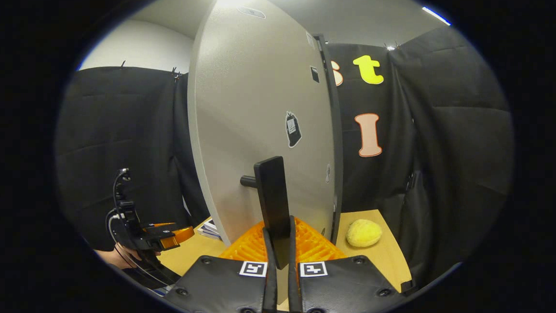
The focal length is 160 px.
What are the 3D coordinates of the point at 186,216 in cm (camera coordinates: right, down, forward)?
(-81.7, 60.5, 109.3)

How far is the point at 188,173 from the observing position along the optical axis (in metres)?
1.174

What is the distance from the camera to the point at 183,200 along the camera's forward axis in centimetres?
120.1

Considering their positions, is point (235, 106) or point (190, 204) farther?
point (190, 204)

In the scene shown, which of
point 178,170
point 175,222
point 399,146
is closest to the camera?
point 399,146

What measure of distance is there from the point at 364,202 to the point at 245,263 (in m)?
1.044

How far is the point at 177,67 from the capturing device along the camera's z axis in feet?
3.871

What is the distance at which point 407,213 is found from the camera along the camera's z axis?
0.630 metres

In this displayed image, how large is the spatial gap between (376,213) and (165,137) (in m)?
1.692

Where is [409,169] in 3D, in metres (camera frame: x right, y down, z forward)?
(0.787, 0.089, 0.671)

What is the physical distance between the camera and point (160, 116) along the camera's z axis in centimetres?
102.3

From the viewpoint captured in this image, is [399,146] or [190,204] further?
[190,204]

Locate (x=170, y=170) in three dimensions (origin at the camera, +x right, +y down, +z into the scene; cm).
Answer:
(-90.9, 13.6, 107.2)

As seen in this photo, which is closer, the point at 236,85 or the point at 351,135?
the point at 236,85

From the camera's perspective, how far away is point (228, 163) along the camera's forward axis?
0.116 m

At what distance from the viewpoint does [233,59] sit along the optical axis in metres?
0.112

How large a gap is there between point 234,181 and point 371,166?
3.054ft

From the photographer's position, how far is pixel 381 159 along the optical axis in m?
0.798

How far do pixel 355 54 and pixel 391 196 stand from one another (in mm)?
1101

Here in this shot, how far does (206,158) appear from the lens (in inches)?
3.94

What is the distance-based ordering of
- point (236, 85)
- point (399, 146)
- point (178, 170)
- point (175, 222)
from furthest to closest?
point (178, 170) → point (175, 222) → point (399, 146) → point (236, 85)

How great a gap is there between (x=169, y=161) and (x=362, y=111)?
1.499 meters

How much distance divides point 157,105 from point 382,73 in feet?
5.851
